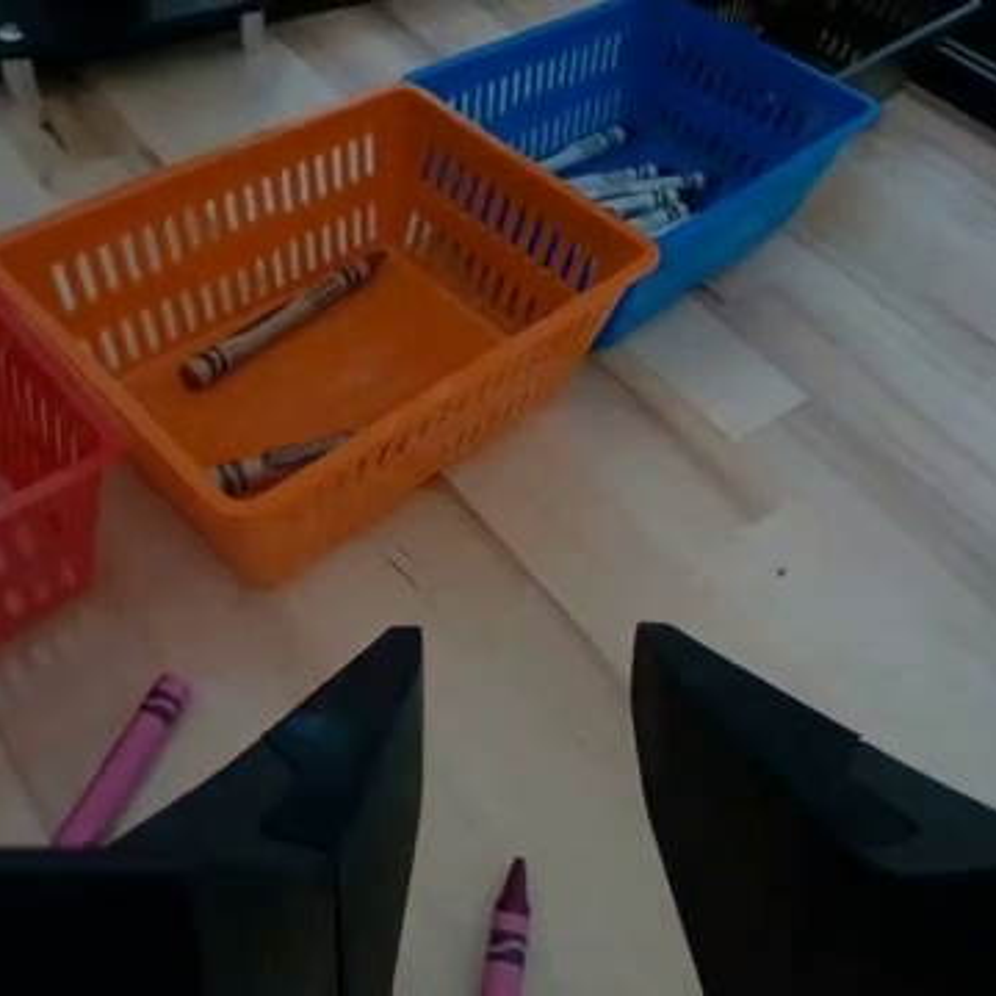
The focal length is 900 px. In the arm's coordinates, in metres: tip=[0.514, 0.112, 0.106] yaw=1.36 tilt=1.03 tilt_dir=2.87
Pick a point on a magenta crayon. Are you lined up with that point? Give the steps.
Magenta crayon: pixel (507, 928)
Where the gripper would land if lowered vertically: (447, 900)
Error right in the image ~ 0.013 m
Error up in the image ~ -0.006 m
Image right, in the arm's axes = (cos(yaw), sin(yaw)) = (cos(1.36), sin(1.36)) = (0.209, 0.978)
Image up, in the arm's axes = (-sin(yaw), cos(yaw)) = (-0.978, 0.209)
Move = error right * image right + error up * image up = 0.013 * (0.209, 0.978) + (-0.006) * (-0.978, 0.209) = (0.009, 0.011) m
New position = tip + move = (0.514, 0.112) + (0.009, 0.011) = (0.523, 0.123) m
Distance to move = sqrt(0.009**2 + 0.011**2) = 0.014 m
Lined up (within 0.02 m)? 0.014 < 0.02, so yes
